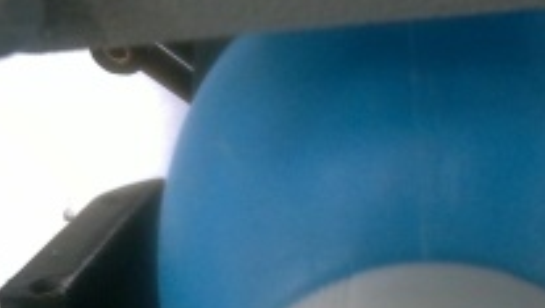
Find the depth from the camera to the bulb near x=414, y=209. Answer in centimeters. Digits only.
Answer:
6.4
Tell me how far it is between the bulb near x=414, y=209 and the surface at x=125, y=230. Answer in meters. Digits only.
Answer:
0.045
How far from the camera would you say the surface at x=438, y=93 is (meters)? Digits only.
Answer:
0.065
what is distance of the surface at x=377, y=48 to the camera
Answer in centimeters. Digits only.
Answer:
6.9
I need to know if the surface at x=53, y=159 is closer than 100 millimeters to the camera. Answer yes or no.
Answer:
no
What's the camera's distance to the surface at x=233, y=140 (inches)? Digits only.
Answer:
2.9
